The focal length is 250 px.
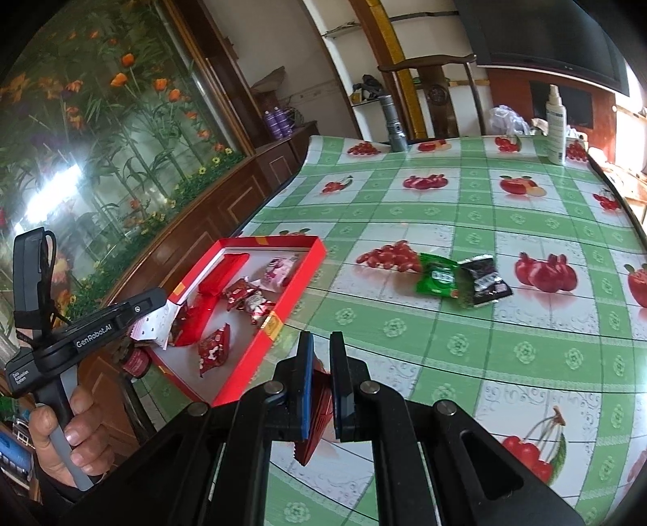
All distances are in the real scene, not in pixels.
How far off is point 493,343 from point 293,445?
0.203 m

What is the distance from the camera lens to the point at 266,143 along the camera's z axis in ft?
4.997

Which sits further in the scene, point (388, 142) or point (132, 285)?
point (132, 285)

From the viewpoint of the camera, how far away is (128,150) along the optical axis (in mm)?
804

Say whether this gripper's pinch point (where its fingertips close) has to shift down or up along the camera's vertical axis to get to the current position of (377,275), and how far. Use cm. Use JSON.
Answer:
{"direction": "up", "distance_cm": 3.4}

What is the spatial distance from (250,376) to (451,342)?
209mm

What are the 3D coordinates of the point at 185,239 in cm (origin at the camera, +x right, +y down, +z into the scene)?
(-64.0, -16.4, 105.0)

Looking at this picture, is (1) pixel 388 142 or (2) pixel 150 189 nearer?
(1) pixel 388 142

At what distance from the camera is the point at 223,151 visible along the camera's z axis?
1.243m

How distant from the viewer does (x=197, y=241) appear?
1112 mm

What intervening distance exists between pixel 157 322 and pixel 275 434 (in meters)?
0.200

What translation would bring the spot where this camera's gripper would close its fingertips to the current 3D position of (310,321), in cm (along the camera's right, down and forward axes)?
(-1.3, 1.8, 15.4)

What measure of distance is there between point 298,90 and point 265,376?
187.5 centimetres

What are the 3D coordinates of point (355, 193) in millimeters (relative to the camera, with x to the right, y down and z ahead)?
(68, -158, 468)

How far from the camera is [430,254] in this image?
26.0cm

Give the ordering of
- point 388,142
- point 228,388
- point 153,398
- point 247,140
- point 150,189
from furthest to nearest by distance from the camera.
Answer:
point 247,140 → point 150,189 → point 388,142 → point 153,398 → point 228,388

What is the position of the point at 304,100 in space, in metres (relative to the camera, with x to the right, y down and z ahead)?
(-0.114, -1.259, 1.498)

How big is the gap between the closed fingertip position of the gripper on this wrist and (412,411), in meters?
0.068

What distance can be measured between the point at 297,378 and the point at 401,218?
323 millimetres

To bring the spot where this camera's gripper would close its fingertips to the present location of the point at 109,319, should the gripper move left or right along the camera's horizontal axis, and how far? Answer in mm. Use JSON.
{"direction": "left", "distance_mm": 150}

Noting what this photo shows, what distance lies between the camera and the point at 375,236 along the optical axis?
34.7 cm

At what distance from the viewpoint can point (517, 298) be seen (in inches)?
7.67

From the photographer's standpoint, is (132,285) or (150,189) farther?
(150,189)

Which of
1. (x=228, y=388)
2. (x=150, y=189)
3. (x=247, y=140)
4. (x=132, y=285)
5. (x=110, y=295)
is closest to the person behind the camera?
(x=228, y=388)

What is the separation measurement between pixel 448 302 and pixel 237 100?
1.750 m

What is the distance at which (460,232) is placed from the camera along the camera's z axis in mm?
289

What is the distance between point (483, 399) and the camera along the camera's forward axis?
15.1cm
